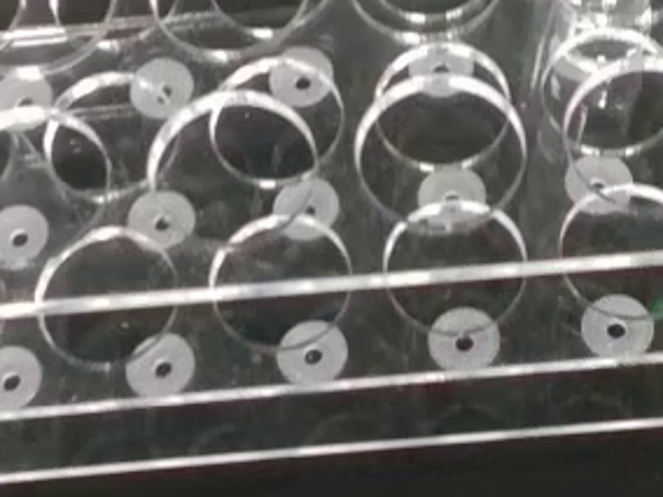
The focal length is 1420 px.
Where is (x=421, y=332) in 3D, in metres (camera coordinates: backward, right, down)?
(-0.215, 0.014, 0.013)

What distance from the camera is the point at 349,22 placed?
18.5 centimetres

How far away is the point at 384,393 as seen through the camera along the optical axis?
22.1cm

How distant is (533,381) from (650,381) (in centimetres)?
1.8

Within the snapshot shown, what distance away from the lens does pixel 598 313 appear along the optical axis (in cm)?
21.2

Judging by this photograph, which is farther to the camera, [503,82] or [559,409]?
[559,409]

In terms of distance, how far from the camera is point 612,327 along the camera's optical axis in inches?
8.34

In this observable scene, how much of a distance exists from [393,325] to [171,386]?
3.5cm

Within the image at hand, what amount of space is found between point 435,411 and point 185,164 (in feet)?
0.191

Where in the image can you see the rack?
(365, 246)

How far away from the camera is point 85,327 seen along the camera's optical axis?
0.216 metres

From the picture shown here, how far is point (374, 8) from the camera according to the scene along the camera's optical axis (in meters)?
0.184

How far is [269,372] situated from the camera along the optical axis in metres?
0.210

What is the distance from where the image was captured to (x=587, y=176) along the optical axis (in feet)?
0.599

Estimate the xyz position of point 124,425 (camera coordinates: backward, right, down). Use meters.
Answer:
(-0.224, -0.032, 0.028)

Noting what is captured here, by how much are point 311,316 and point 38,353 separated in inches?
1.60
